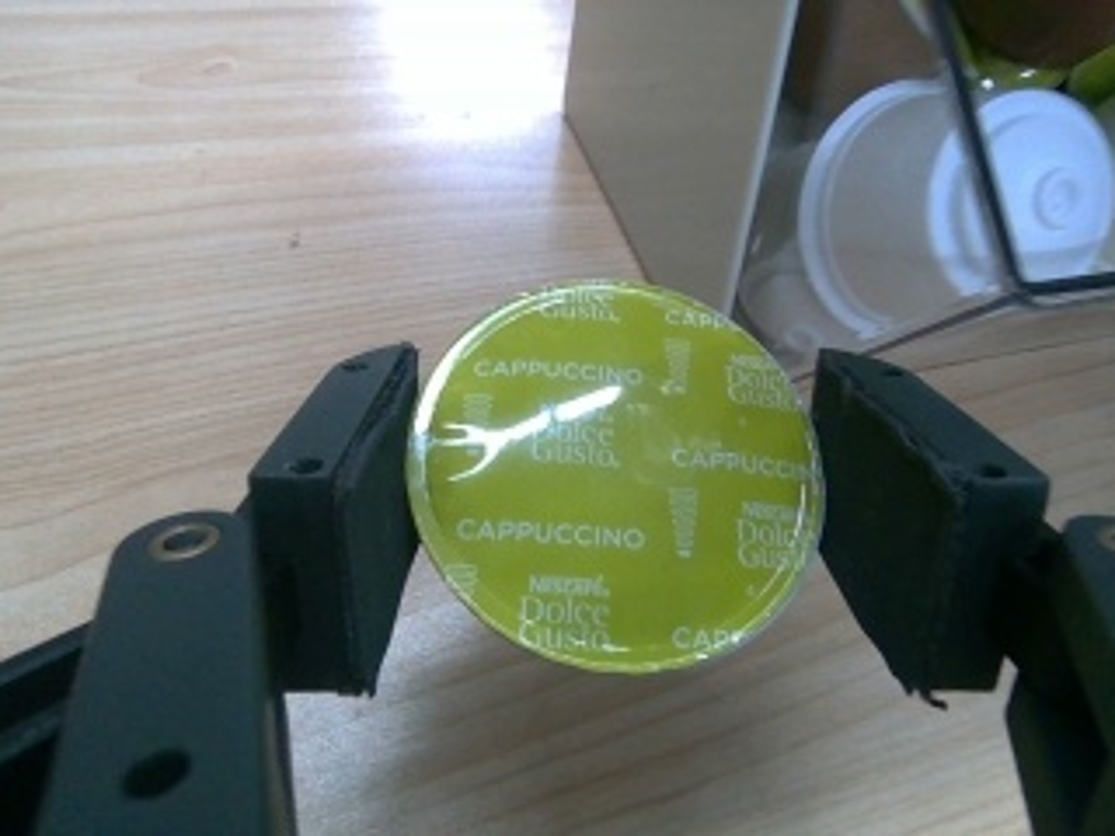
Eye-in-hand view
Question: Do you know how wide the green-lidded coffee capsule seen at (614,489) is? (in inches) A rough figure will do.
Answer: I'd put it at 2in.

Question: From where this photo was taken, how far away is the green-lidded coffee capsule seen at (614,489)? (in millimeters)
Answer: Depth: 85mm.

